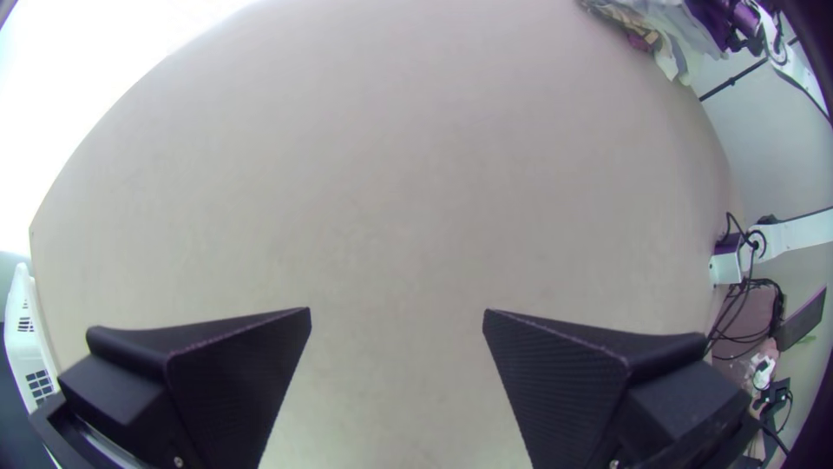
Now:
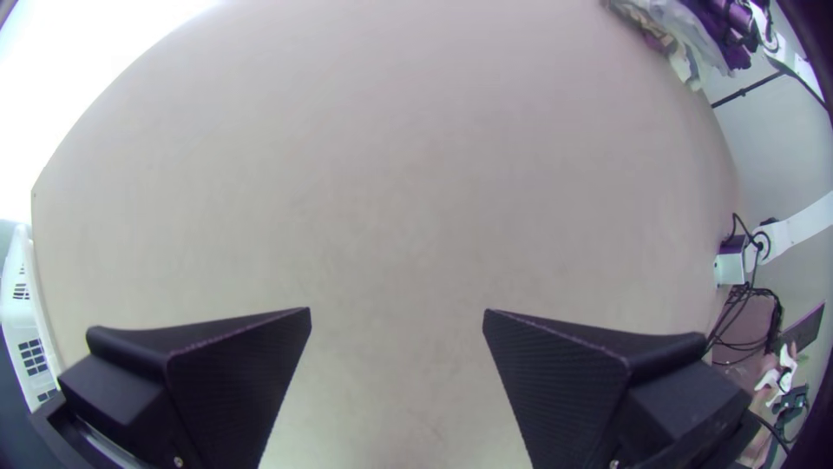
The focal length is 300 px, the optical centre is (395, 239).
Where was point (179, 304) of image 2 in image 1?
hidden
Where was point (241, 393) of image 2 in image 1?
on the gripper
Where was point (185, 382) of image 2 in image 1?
on the gripper
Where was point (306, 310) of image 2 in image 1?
on the gripper
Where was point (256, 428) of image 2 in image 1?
on the gripper
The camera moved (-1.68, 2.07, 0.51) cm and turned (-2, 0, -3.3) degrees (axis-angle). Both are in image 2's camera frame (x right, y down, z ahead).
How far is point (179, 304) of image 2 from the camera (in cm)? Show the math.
In image 1: hidden, so can't triangulate
Depth by eye ≈ 20.8 cm
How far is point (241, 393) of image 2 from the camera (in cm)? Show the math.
In image 1: it moves with the camera, so can't triangulate
Depth by eye ≈ 6.2 cm
